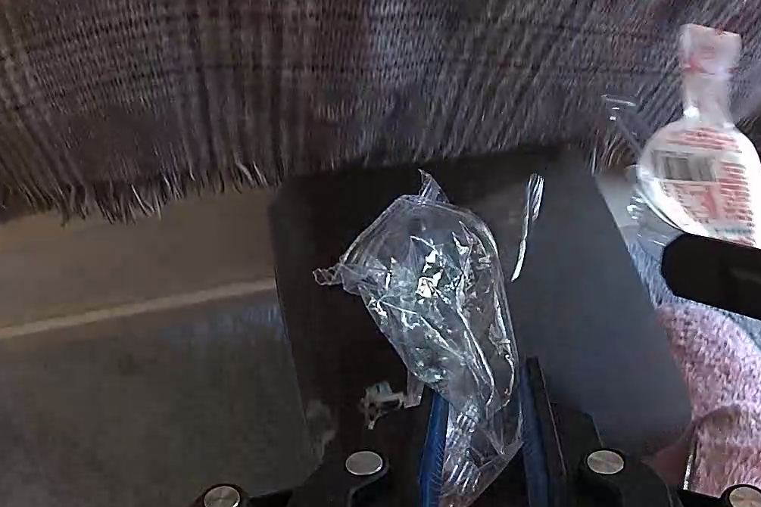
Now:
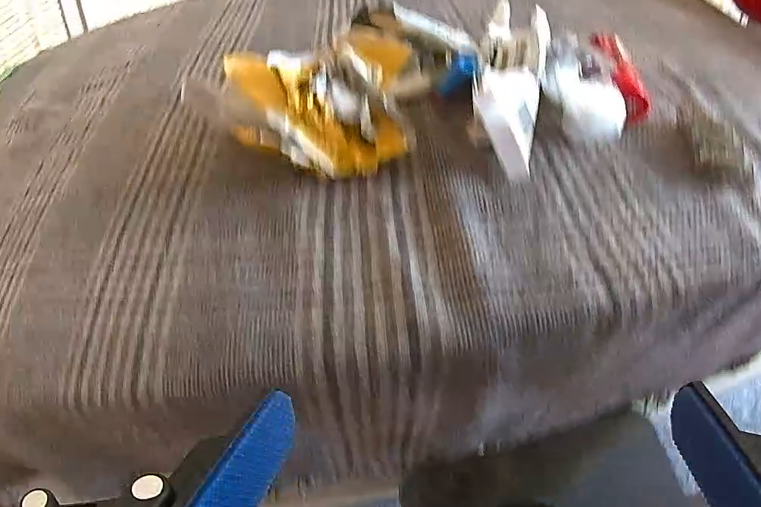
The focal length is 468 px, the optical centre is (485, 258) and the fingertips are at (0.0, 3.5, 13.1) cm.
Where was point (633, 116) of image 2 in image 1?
out of view
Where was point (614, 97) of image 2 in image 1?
out of view
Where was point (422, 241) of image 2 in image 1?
out of view
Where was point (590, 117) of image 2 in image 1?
out of view
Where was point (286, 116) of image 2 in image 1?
out of view
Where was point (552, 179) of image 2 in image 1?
out of view
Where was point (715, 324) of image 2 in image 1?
[665, 13]
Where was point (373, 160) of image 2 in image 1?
out of view
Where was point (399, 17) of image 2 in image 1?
out of view
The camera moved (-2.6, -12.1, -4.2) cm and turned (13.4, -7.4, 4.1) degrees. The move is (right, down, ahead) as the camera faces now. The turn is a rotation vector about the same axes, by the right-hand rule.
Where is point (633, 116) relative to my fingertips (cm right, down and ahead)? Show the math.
In image 1: out of view, so can't triangulate
Estimated depth ~ 28.6 cm
Right of the camera ~ 9.7 cm
Down from the camera ~ -9.3 cm
From the fingertips = (right, down, depth) - fingertips = (9.7, -9.3, 28.6) - (0.0, 3.5, 13.1) = (9.7, -12.8, 15.5) cm
Is that point where the fingertips would close? no
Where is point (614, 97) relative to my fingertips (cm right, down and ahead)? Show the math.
In image 1: out of view, so can't triangulate
Estimated depth ~ 25.3 cm
Right of the camera ~ 7.5 cm
Down from the camera ~ -9.3 cm
From the fingertips = (right, down, depth) - fingertips = (7.5, -9.3, 25.3) - (0.0, 3.5, 13.1) = (7.5, -12.8, 12.2) cm
Is that point where the fingertips would close? no
